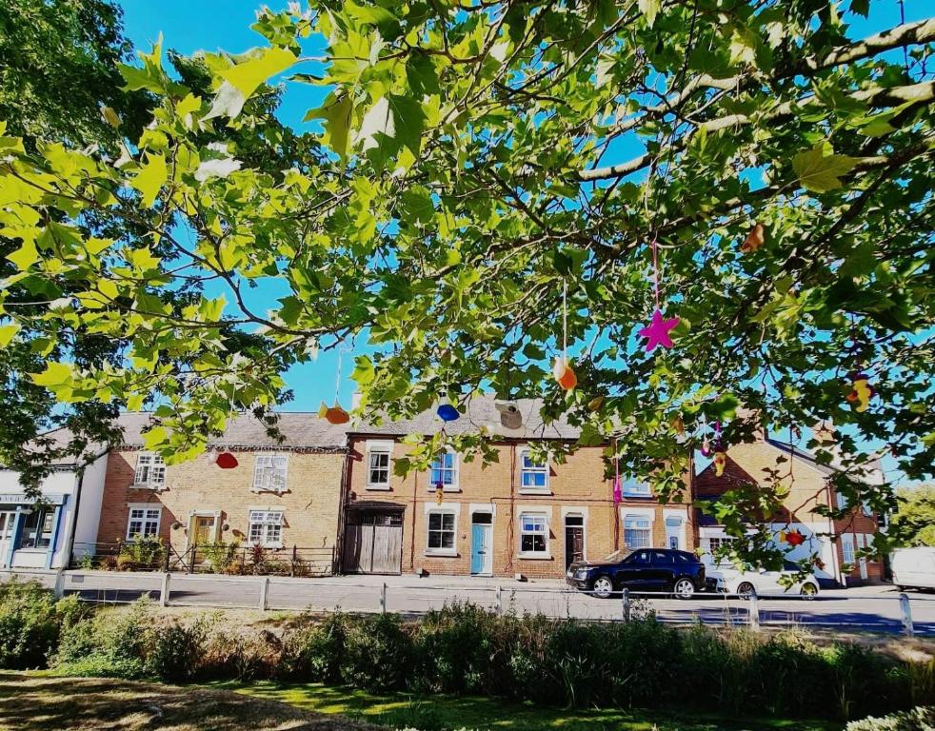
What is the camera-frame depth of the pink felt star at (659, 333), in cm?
224.8
